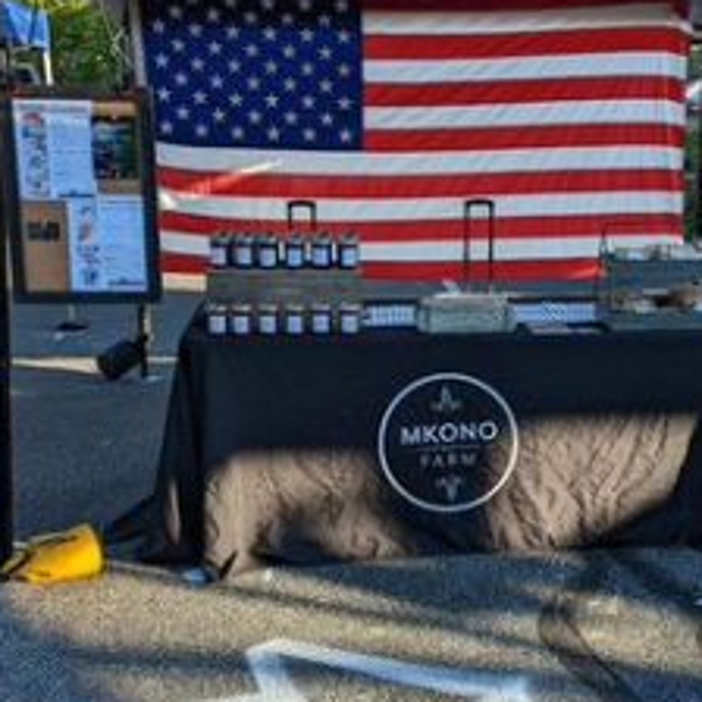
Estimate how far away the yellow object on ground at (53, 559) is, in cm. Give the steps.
Endpoints: (1, 573), (103, 547)
Physical size ≈ 39.3 cm
Size in the image = sqrt((103 - 1)^2 + (573 - 547)^2) = 105 px
Focal length ≈ 1310 px
Depth = focal length * physical size / size in the image = 1310 * 39.3 / 105 = 490.3 cm
